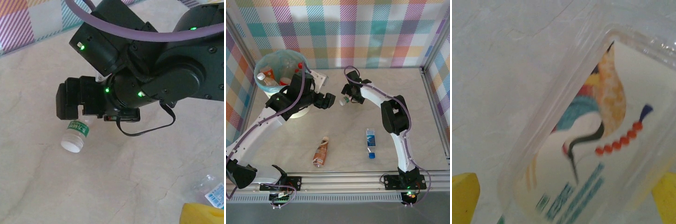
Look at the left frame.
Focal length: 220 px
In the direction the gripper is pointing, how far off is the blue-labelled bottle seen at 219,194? 20.0cm.
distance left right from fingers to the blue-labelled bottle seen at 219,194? 21.6cm to the right.
